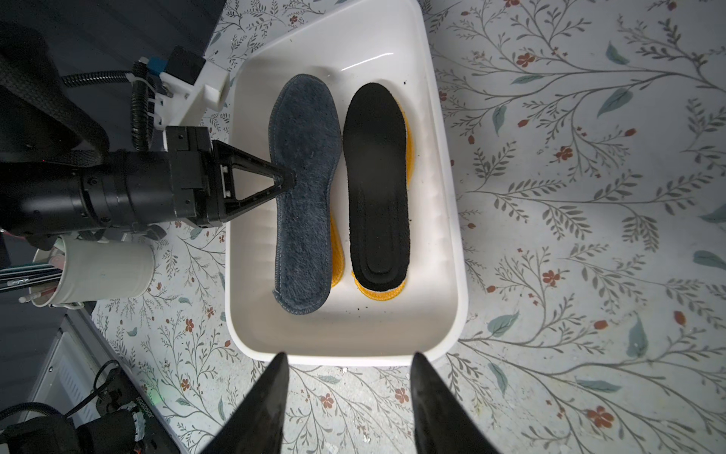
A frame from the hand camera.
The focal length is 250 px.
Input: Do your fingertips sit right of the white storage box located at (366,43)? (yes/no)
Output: no
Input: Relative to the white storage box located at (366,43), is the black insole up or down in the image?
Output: down
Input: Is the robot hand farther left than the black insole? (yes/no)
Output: yes
